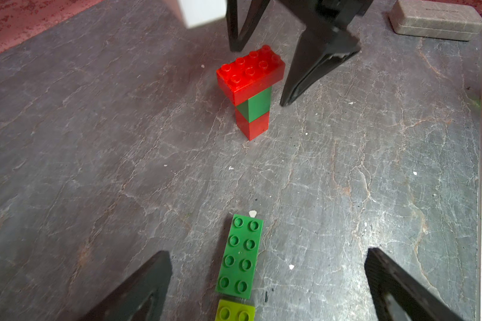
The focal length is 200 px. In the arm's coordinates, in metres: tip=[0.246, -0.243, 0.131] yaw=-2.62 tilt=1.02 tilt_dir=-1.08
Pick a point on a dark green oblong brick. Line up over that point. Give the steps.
Dark green oblong brick: pixel (240, 256)
Going straight down, the gripper lands at: (262, 268)
Gap right in the picture ≈ -0.021 m
Gap up in the picture ≈ 0.009 m
Picture right, in the arm's axes = (cos(yaw), sin(yaw)) = (cos(-2.62), sin(-2.62)) = (-0.867, -0.498)
Picture up, in the arm's axes = (-sin(yaw), cos(yaw)) = (0.498, -0.867)
Move = gap right · picture right + gap up · picture up = -0.021 · (-0.867, -0.498) + 0.009 · (0.498, -0.867) = (0.023, 0.003) m
Target = tip + move = (0.246, -0.243) + (0.023, 0.003) = (0.269, -0.240) m
Length of the move = √(0.023² + 0.003²) = 0.023 m
Lined up before moving (within 0.02 m)? 0.023 ≥ 0.02, so no
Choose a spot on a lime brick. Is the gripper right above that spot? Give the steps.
Lime brick: pixel (235, 312)
Going straight down, the gripper lands at: (262, 268)
Gap right in the picture ≈ -0.023 m
Gap up in the picture ≈ -0.030 m
Picture right, in the arm's axes = (cos(yaw), sin(yaw)) = (cos(-2.62), sin(-2.62)) = (-0.867, -0.498)
Picture up, in the arm's axes = (-sin(yaw), cos(yaw)) = (0.498, -0.867)
Move = gap right · picture right + gap up · picture up = -0.023 · (-0.867, -0.498) + (-0.030) · (0.498, -0.867) = (0.005, 0.037) m
Target = tip + move = (0.246, -0.243) + (0.005, 0.037) = (0.251, -0.206) m
Length of the move = √(0.005² + 0.037²) = 0.037 m
Lined up (within 0.02 m)? 0.037 ≥ 0.02, so no
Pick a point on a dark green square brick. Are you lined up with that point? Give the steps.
Dark green square brick: pixel (256, 102)
Going straight down, the gripper lands at: (262, 268)
Gap right in the picture ≈ -0.010 m
Gap up in the picture ≈ 0.147 m
Picture right, in the arm's axes = (cos(yaw), sin(yaw)) = (cos(-2.62), sin(-2.62)) = (-0.867, -0.498)
Picture up, in the arm's axes = (-sin(yaw), cos(yaw)) = (0.498, -0.867)
Move = gap right · picture right + gap up · picture up = -0.010 · (-0.867, -0.498) + 0.147 · (0.498, -0.867) = (0.082, -0.122) m
Target = tip + move = (0.246, -0.243) + (0.082, -0.122) = (0.328, -0.365) m
Length of the move = √(0.082² + (-0.122)²) = 0.147 m
Lined up (within 0.02 m)? 0.147 ≥ 0.02, so no
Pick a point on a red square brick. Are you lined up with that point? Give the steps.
Red square brick: pixel (253, 126)
Going straight down, the gripper lands at: (262, 268)
Gap right in the picture ≈ -0.015 m
Gap up in the picture ≈ 0.144 m
Picture right, in the arm's axes = (cos(yaw), sin(yaw)) = (cos(-2.62), sin(-2.62)) = (-0.867, -0.498)
Picture up, in the arm's axes = (-sin(yaw), cos(yaw)) = (0.498, -0.867)
Move = gap right · picture right + gap up · picture up = -0.015 · (-0.867, -0.498) + 0.144 · (0.498, -0.867) = (0.085, -0.117) m
Target = tip + move = (0.246, -0.243) + (0.085, -0.117) = (0.331, -0.360) m
Length of the move = √(0.085² + (-0.117)²) = 0.145 m
Lined up (within 0.02 m)? 0.145 ≥ 0.02, so no
